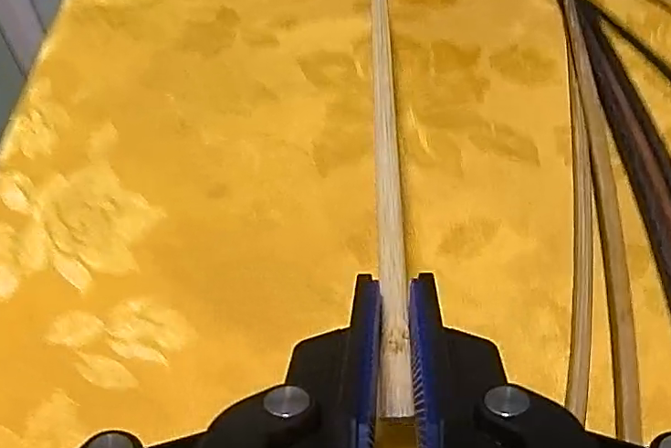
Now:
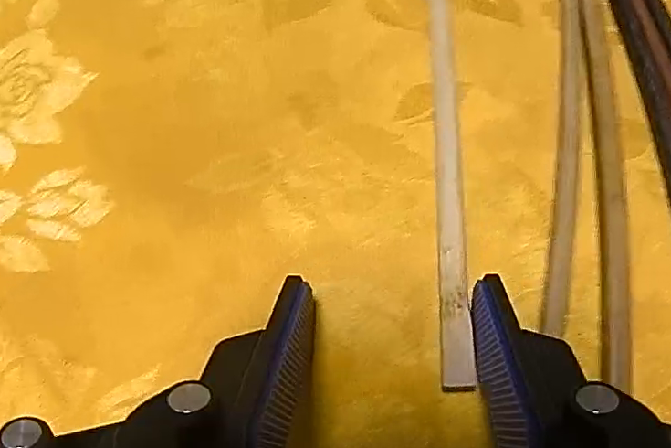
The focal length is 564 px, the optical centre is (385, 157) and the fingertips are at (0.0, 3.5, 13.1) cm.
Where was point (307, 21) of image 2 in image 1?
[354, 166]
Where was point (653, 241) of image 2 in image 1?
[657, 347]
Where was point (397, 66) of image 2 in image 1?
[436, 208]
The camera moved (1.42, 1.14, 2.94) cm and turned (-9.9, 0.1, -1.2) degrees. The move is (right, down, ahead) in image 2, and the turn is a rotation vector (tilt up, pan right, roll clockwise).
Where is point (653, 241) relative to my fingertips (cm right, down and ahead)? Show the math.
Same point in image 1: (657, 347)
Lens distortion: too large to triangulate
Depth ≈ 13.6 cm
Right of the camera ≈ 7.1 cm
Down from the camera ≈ 2.2 cm
From the fingertips = (right, down, depth) - fingertips = (7.1, 2.2, 13.6) - (0.0, 3.5, 13.1) = (7.1, -1.3, 0.5) cm
Between the fingers? no
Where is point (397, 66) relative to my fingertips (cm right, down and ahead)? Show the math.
Same point in image 1: (436, 208)
Lens distortion: small
Without the rotation = (436, 208) rotated by (9.9, -0.1, 1.2) degrees = (435, 111)
Shift in y = 111 - 66 = 45 px
Pixels from centre = 111 - 157 = -46 px
Depth = (focal length · move down - pixels from centre · move ahead) / shift = (564 · 1.14 - (-46) · 2.94) / 45 = (642.96 - (-135.24)) / 45 = 778.2 / 45 = 17.3 cm
Right of the camera = (x - centre x) · depth / focal length = (397 - 385) · 17.3 / 564 = 0.4 cm
Down from the camera = (y - centre y) · depth / focal length = (66 - 157) · 17.3 / 564 = -2.8 cm
From the fingertips = (right, down, depth) - fingertips = (0.4, -2.8, 17.3) - (0.0, 3.5, 13.1) = (0.4, -6.3, 4.2) cm
Between the fingers? no
